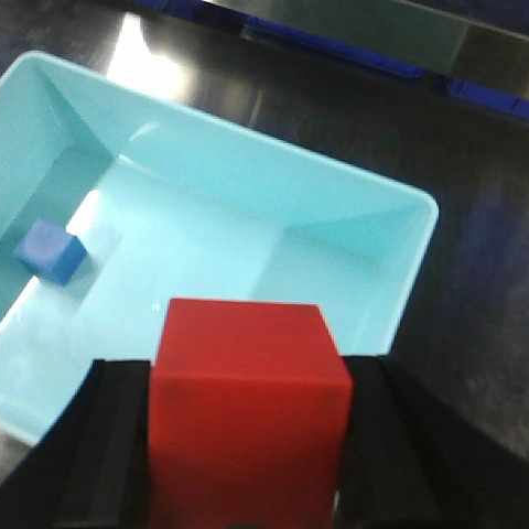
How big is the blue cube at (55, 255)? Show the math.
True size ≈ 4.4 cm
Endpoints: (25, 235), (75, 268)
Size in the image = √((75 − 25)² + (268 − 235)²) = 60 px
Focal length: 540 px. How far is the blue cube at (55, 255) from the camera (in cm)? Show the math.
Depth = focal length × true size ÷ size in the image = 540 × 4.4 ÷ 60 = 39.6 cm
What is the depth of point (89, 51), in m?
0.536
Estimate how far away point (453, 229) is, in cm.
45.9
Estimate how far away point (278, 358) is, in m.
0.102
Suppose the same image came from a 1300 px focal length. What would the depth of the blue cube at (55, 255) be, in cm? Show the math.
Depth = focal length × true size ÷ size in the image = 1300 × 4.4 ÷ 60 = 95.3 cm
